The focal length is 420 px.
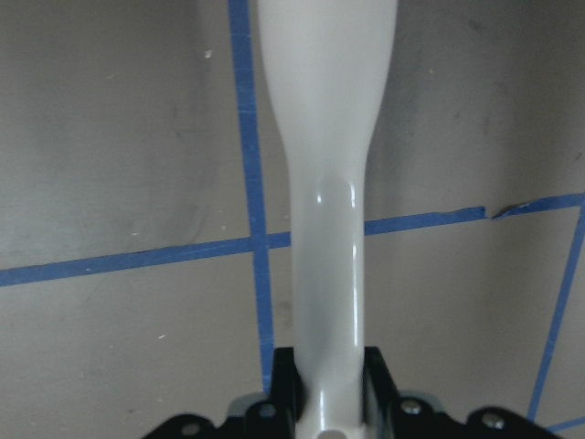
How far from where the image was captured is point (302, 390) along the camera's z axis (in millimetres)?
142

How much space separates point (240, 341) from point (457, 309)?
15.9 centimetres

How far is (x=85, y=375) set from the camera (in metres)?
0.259

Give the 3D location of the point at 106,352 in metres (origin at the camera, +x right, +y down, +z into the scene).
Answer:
(-0.113, 0.079, 0.256)

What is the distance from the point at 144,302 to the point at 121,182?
74mm

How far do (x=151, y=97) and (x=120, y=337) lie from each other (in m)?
0.143

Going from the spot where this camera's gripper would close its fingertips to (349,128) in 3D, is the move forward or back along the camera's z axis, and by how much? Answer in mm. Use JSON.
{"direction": "back", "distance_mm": 32}

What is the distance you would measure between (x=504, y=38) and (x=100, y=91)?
0.714 ft

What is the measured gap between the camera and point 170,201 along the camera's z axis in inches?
9.03

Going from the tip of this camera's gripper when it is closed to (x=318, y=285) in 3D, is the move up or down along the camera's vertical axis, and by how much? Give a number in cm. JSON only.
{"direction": "up", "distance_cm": 3.7}

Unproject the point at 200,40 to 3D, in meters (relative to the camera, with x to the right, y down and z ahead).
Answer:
(-0.044, -0.086, 0.203)

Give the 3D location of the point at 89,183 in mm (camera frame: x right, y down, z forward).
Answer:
(-104, -19, 216)

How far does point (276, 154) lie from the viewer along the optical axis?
23.3cm

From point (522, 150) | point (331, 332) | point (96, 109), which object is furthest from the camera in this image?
point (522, 150)

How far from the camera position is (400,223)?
0.270 meters

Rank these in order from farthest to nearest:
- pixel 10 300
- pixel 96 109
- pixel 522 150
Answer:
pixel 522 150 → pixel 10 300 → pixel 96 109

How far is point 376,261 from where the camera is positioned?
0.909 feet

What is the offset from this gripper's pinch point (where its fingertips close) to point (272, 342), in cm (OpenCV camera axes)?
(-2.6, 2.3, 12.3)

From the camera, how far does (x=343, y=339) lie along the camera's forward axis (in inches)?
5.46

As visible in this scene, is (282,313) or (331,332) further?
(282,313)

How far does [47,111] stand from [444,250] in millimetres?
246

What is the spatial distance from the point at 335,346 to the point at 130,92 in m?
0.153

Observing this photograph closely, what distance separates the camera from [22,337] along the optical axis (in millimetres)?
239

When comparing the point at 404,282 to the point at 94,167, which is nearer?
the point at 94,167

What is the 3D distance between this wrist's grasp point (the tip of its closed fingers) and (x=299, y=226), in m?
0.062

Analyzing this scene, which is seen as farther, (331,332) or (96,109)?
(96,109)

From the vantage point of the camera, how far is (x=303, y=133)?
0.424 feet
